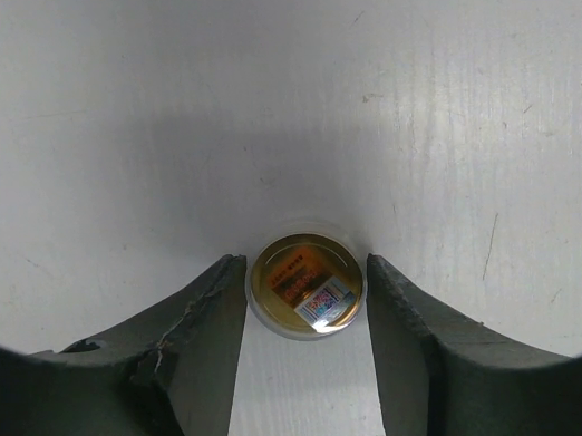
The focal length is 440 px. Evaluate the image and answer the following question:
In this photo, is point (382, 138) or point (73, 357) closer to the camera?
point (73, 357)

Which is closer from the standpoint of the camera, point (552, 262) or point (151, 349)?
point (151, 349)

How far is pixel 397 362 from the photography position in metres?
0.095

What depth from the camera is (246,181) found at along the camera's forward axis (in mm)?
144

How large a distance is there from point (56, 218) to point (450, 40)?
141 millimetres

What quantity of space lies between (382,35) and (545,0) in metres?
0.048

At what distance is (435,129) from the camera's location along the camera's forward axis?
13.6 centimetres

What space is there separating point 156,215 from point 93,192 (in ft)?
0.074

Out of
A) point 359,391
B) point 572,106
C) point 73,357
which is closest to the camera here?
point 73,357

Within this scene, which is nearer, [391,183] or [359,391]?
[391,183]

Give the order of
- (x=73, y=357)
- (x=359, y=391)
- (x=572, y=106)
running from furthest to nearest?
(x=359, y=391) → (x=572, y=106) → (x=73, y=357)

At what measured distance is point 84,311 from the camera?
0.162 m

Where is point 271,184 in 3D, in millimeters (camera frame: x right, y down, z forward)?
(-6, -11, 144)

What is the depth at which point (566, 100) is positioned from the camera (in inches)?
5.15

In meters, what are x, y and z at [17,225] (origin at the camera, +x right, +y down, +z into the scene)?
(-0.095, 0.003, 0.154)

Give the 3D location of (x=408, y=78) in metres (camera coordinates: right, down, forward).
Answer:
(0.036, -0.043, 0.132)

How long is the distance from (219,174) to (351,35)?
2.37 inches

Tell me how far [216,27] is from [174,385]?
103 mm

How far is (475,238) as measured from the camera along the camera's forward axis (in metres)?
0.145

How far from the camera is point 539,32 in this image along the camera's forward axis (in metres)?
0.126

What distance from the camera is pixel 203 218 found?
0.488ft

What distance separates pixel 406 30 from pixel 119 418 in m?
0.122

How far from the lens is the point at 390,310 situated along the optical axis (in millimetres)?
103
